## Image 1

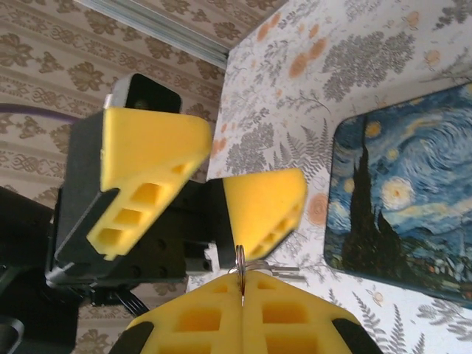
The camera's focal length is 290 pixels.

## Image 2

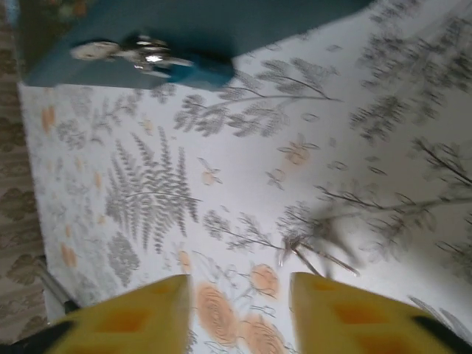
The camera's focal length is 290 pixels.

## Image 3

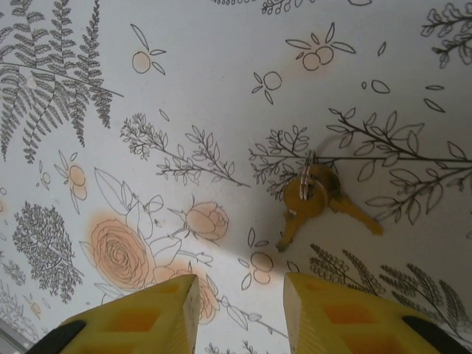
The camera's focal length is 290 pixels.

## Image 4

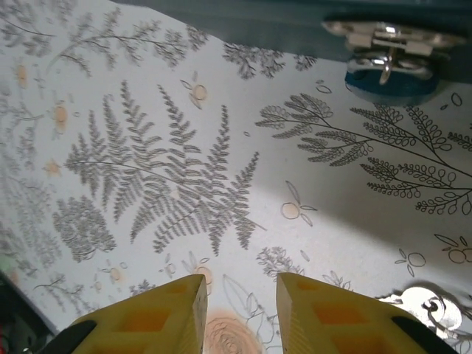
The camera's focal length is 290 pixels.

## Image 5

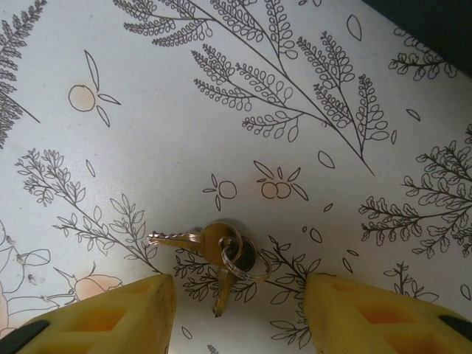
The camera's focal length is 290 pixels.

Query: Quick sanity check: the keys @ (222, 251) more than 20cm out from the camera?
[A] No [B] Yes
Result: [A] No
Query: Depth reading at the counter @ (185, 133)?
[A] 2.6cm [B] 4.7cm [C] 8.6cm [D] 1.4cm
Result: [C] 8.6cm
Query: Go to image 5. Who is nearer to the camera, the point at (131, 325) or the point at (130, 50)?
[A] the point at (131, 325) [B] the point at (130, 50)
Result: [A] the point at (131, 325)
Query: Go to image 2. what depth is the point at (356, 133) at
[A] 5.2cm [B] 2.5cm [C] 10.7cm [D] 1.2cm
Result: [C] 10.7cm
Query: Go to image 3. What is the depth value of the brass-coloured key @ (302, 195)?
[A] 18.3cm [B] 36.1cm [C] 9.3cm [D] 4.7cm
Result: [C] 9.3cm
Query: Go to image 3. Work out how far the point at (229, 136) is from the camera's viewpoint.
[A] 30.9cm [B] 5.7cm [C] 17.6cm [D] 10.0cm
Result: [D] 10.0cm
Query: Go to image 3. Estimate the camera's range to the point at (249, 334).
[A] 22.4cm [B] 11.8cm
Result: [B] 11.8cm
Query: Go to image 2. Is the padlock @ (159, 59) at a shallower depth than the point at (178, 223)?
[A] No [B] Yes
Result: [B] Yes
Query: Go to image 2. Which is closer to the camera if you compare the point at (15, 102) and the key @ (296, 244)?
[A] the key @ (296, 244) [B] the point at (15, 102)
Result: [A] the key @ (296, 244)
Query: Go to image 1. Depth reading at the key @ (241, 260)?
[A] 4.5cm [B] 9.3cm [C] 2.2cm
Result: [B] 9.3cm
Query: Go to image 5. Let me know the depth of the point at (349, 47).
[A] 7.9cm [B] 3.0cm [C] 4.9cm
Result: [A] 7.9cm
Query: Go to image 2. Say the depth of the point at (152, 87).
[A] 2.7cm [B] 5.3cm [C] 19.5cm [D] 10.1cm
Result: [C] 19.5cm
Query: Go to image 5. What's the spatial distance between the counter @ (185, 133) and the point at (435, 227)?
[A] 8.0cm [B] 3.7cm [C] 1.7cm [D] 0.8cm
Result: [A] 8.0cm
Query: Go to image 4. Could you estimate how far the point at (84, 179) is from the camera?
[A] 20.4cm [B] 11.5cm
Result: [A] 20.4cm
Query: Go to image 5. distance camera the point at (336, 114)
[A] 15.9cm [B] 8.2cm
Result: [B] 8.2cm
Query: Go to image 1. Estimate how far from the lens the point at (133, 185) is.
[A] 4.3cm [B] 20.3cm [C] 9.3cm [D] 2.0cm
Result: [C] 9.3cm
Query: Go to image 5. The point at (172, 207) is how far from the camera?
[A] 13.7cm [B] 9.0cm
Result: [B] 9.0cm
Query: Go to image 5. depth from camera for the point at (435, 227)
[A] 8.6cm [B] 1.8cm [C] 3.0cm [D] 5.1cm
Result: [A] 8.6cm
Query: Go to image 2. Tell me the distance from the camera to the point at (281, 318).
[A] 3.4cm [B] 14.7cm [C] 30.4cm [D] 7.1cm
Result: [B] 14.7cm
